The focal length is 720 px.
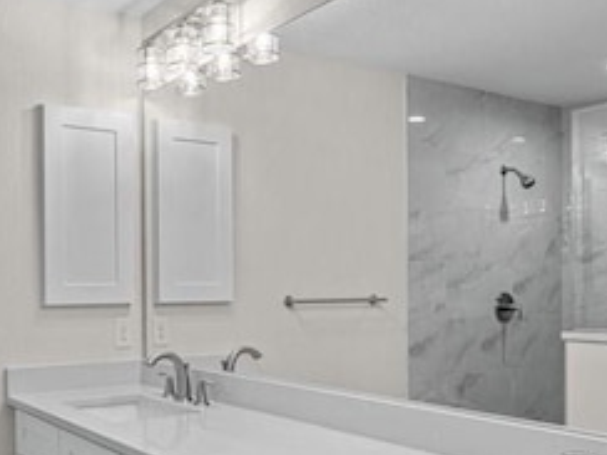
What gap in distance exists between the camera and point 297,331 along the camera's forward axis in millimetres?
2147

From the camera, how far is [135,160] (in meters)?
2.66

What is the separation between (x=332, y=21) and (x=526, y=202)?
2.60 feet

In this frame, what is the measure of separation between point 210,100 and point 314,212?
604 millimetres

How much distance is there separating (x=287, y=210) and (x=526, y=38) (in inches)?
31.6

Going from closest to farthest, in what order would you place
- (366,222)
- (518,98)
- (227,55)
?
(518,98), (366,222), (227,55)

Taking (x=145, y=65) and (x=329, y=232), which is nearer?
(x=329, y=232)

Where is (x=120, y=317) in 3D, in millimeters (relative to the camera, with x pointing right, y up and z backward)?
(-679, -331, -2590)

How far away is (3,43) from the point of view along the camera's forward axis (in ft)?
7.90

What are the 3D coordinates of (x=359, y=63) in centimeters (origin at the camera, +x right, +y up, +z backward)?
(13, 42, -200)

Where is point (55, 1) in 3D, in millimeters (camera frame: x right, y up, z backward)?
(-895, 816, -2550)

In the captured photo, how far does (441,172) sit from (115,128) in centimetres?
132

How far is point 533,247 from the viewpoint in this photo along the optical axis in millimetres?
1561

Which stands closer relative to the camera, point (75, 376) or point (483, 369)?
point (483, 369)

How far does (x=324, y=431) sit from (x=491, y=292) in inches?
23.6

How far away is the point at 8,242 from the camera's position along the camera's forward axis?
7.71 feet

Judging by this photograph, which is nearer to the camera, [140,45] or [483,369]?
[483,369]

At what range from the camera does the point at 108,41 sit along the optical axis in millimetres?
2678

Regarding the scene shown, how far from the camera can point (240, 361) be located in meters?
2.31

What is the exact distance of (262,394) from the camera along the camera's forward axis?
2223 mm

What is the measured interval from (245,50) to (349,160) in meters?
0.57

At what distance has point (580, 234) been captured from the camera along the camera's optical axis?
1.48 m

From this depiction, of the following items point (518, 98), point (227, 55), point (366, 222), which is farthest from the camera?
point (227, 55)
